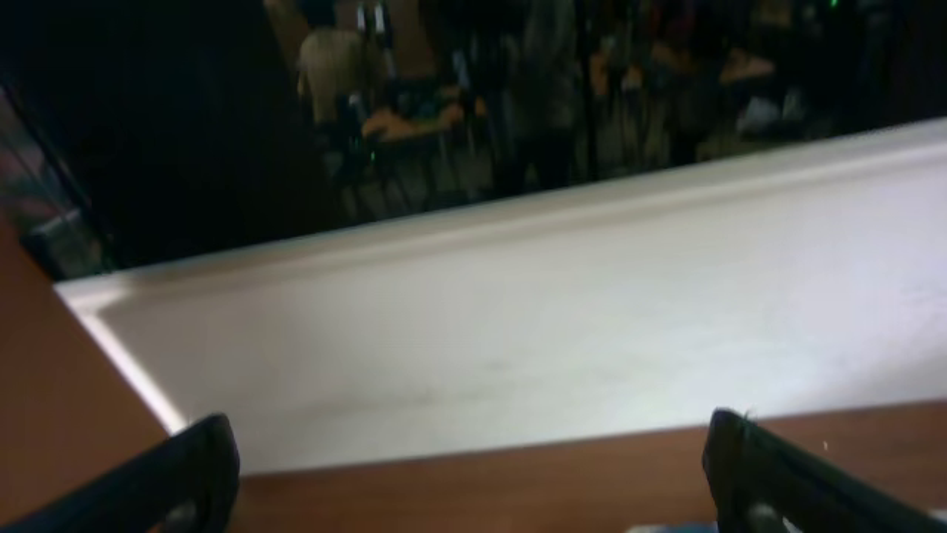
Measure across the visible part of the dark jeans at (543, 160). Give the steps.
Actual span ≈ 9.1 cm
Opposite edges: (495, 169), (571, 156)
Span in pixels = √((571 − 495)² + (169 − 156)²) = 77 px
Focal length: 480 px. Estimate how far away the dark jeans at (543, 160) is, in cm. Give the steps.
Depth = focal length × actual span / span in pixels = 480 × 9.1 / 77 = 56.7 cm
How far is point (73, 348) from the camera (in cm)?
60.9
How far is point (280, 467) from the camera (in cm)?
80.1
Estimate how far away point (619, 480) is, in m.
0.663
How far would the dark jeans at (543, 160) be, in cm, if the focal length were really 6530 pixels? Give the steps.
Depth = focal length × actual span / span in pixels = 6530 × 9.1 / 77 = 771.7 cm
